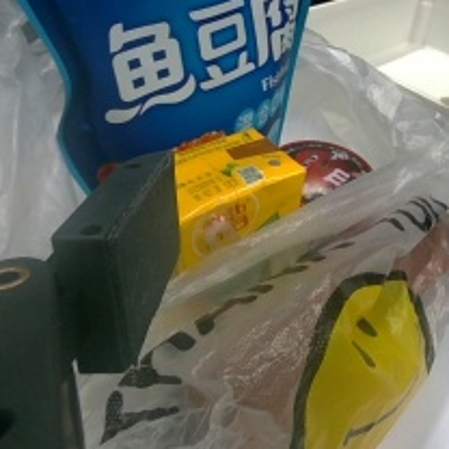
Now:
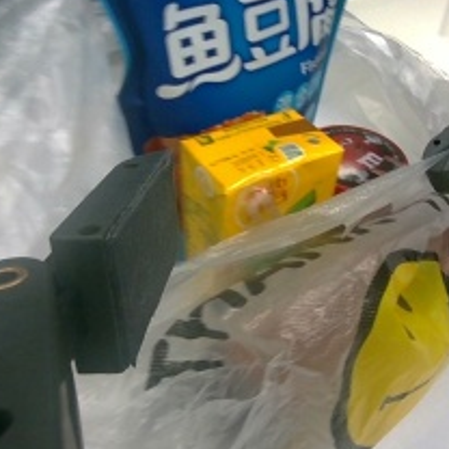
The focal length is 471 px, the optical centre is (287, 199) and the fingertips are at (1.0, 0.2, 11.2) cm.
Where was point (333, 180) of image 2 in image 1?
[297, 201]
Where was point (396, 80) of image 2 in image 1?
[362, 97]
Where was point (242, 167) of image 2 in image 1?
[198, 194]
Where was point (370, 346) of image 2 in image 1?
[323, 378]
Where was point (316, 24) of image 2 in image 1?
[276, 39]
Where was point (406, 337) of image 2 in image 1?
[365, 366]
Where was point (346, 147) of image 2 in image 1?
[311, 166]
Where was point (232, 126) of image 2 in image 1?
[188, 148]
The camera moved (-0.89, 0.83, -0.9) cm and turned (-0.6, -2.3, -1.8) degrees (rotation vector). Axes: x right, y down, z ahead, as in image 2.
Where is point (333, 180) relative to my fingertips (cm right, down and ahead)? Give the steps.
Same point in image 1: (297, 201)
Lens distortion: small
Corrected for the turn = (297, 201) rotated by (0.6, 2.3, 1.8) degrees = (316, 197)
Shift in x = 316 - 333 = -17 px
Pixels from centre = 316 - 287 = 29 px
Depth = (focal length * move right - pixels from centre * move ahead) / shift = (471 * (-0.89) - 29 * (-0.9)) / (-17) = (-419.19 - (-26.1)) / (-17) = -393.09 / (-17) = 23.1 cm
Right of the camera = (x - centre x) * depth / focal length = (333 - 287) * 23.1 / 471 = 2.3 cm
Down from the camera = (y - centre y) * depth / focal length = (180 - 199) * 23.1 / 471 = -0.9 cm
From the fingertips = (right, down, depth) - fingertips = (2.3, -0.9, 23.1) - (1.0, 0.2, 11.2) = (1.3, -1.1, 11.9) cm
Would the fingertips close on that exact spot? no
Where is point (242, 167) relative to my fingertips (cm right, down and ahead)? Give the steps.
Same point in image 1: (198, 194)
Lens distortion: small
Corrected for the turn = (198, 194) rotated by (0.6, 2.3, 1.8) degrees = (218, 187)
Shift in x = 218 - 242 = -24 px
Pixels from centre = 218 - 287 = -69 px
Depth = (focal length * move right - pixels from centre * move ahead) / shift = (471 * (-0.89) - (-69) * (-0.9)) / (-24) = (-419.19 - 62.1) / (-24) = -481.29 / (-24) = 20.1 cm
Right of the camera = (x - centre x) * depth / focal length = (242 - 287) * 20.1 / 471 = -1.9 cm
Down from the camera = (y - centre y) * depth / focal length = (167 - 199) * 20.1 / 471 = -1.4 cm
From the fingertips = (right, down, depth) - fingertips = (-1.9, -1.4, 20.1) - (1.0, 0.2, 11.2) = (-2.9, -1.6, 8.9) cm
Would the fingertips close on that exact spot? no
